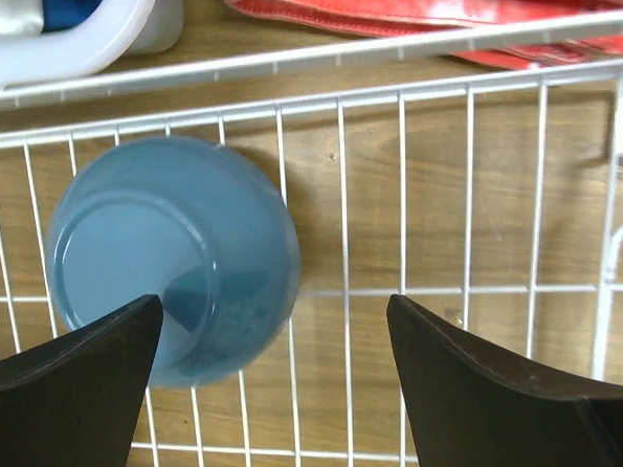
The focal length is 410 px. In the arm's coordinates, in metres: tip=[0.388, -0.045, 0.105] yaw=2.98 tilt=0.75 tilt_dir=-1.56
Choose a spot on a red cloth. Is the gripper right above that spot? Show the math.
Red cloth: pixel (361, 16)
Where the gripper would land: (283, 292)
Error right in the image: about 0.030 m
Error up in the image: about 0.121 m
Image right, in the arm's axes = (cos(yaw), sin(yaw)) = (cos(2.98), sin(2.98)) = (-0.987, 0.161)
Image up, in the arm's axes = (-sin(yaw), cos(yaw)) = (-0.161, -0.987)
Move = error right * image right + error up * image up = 0.030 * (-0.987, 0.161) + 0.121 * (-0.161, -0.987) = (-0.049, -0.115) m
New position = tip + move = (0.388, -0.045) + (-0.049, -0.115) = (0.339, -0.160) m
Length of the move = sqrt((-0.049)^2 + (-0.115)^2) = 0.125 m
Lined up (within 0.02 m)? 0.125 >= 0.02, so no
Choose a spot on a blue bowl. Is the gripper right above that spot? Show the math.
Blue bowl: pixel (173, 218)
Where the gripper would land: (283, 292)
Error right in the image: about -0.036 m
Error up in the image: about 0.032 m
Image right, in the arm's axes = (cos(yaw), sin(yaw)) = (cos(2.98), sin(2.98)) = (-0.987, 0.161)
Image up, in the arm's axes = (-sin(yaw), cos(yaw)) = (-0.161, -0.987)
Move = error right * image right + error up * image up = -0.036 * (-0.987, 0.161) + 0.032 * (-0.161, -0.987) = (0.030, -0.037) m
New position = tip + move = (0.388, -0.045) + (0.030, -0.037) = (0.418, -0.082) m
Length of the move = sqrt(0.030^2 + (-0.037)^2) = 0.048 m
Lined up (within 0.02 m)? 0.048 >= 0.02, so no
